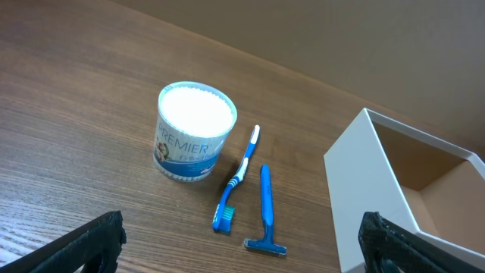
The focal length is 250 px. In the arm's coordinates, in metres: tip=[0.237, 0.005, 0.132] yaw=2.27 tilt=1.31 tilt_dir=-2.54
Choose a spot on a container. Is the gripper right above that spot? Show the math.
Container: pixel (186, 152)
Going straight down, the gripper lands: below the picture
Gap right in the picture ≈ -0.024 m
Gap up in the picture ≈ 0.119 m
Picture right, in the arm's axes = (cos(yaw), sin(yaw)) = (cos(2.27), sin(2.27)) = (-0.644, 0.765)
Picture up, in the arm's axes = (-sin(yaw), cos(yaw)) = (-0.765, -0.644)
Move = gap right * picture right + gap up * picture up = -0.024 * (-0.644, 0.765) + 0.119 * (-0.765, -0.644) = (-0.076, -0.095) m
Goal = tip + move = (0.237, 0.005) + (-0.076, -0.095) = (0.161, -0.090) m
Distance to move = sqrt((-0.076)^2 + (-0.095)^2) = 0.122 m
Lined up (within 0.02 m)? 0.122 >= 0.02, so no
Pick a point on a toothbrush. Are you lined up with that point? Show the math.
Toothbrush: pixel (224, 211)
Going straight down, the gripper lands: below the picture
Gap right in the picture ≈ 0.028 m
Gap up in the picture ≈ 0.090 m
Picture right, in the arm's axes = (cos(yaw), sin(yaw)) = (cos(2.27), sin(2.27)) = (-0.644, 0.765)
Picture up, in the arm's axes = (-sin(yaw), cos(yaw)) = (-0.765, -0.644)
Move = gap right * picture right + gap up * picture up = 0.028 * (-0.644, 0.765) + 0.090 * (-0.765, -0.644) = (-0.087, -0.037) m
Goal = tip + move = (0.237, 0.005) + (-0.087, -0.037) = (0.150, -0.032) m
Distance to move = sqrt((-0.087)^2 + (-0.037)^2) = 0.095 m
Lined up (within 0.02 m)? 0.095 >= 0.02, so no
